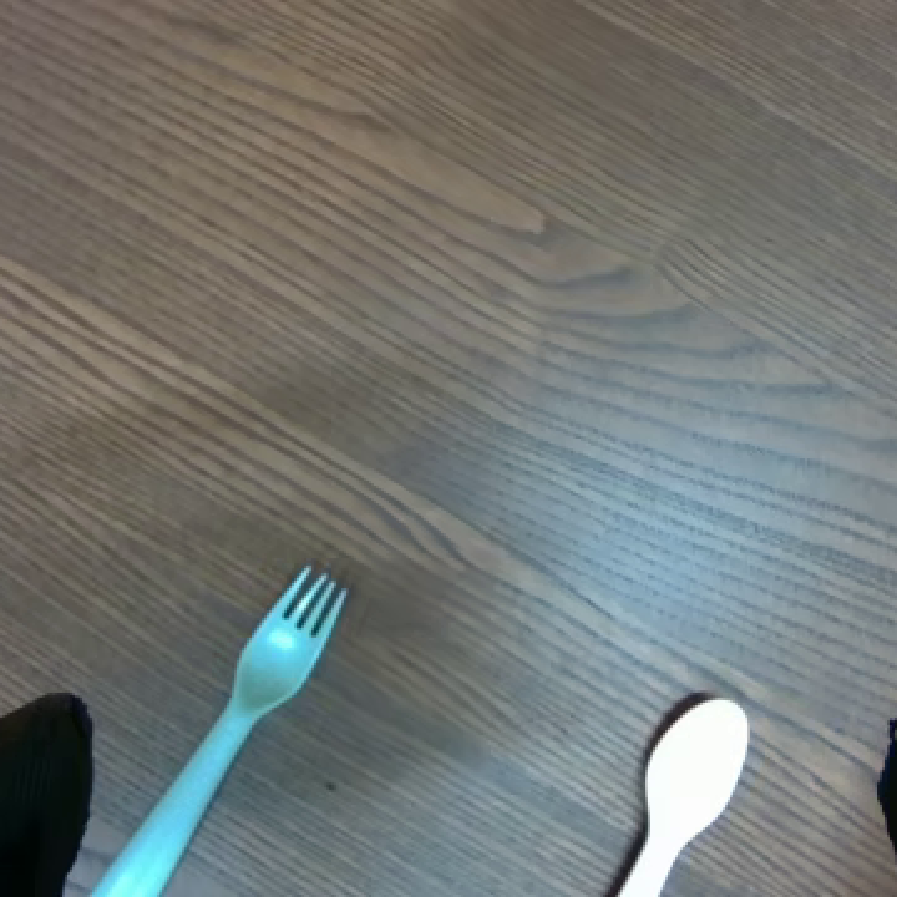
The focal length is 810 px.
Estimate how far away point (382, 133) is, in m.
0.326
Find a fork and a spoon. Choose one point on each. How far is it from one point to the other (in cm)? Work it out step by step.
Fork: pixel (287, 639), depth: about 29.8 cm
Spoon: pixel (698, 756), depth: about 30.5 cm
Offset in the image plane: about 16.0 cm
Depth offset = 30.5 - 29.8 = 0.7 cm
Total distance = sqrt(offset in the image plane^2 + depth offset^2) = sqrt(16.0^2 + 0.7^2) = 16.0 cm
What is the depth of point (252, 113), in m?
0.324
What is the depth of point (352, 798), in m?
0.301
